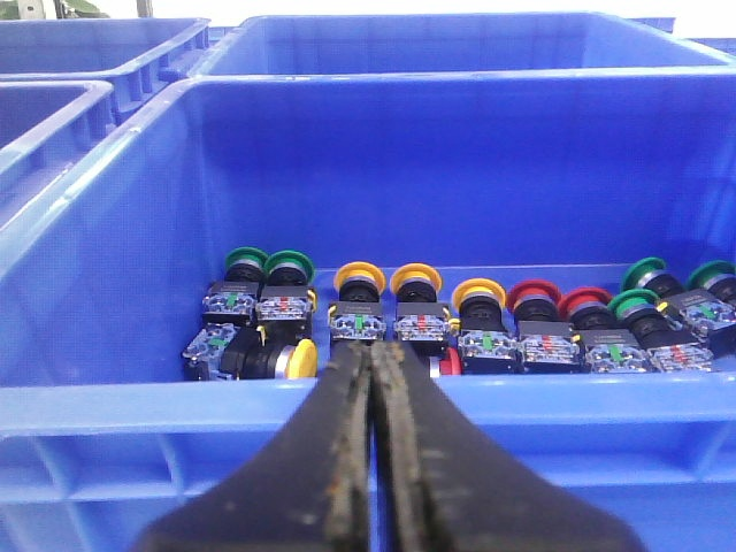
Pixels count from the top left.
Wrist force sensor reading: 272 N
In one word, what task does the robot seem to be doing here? Picking
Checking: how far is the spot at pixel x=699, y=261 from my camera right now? Roughly 46.0cm
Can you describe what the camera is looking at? The camera looks past a pair of dark, worn gripper fingers into a blue plastic bin. Inside are a number of push-button switches with round green, yellow and red caps on black and clear bodies. More blue bins sit behind it and to the left.
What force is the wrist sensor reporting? 272 N
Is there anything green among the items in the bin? Yes, some of the items have green caps.
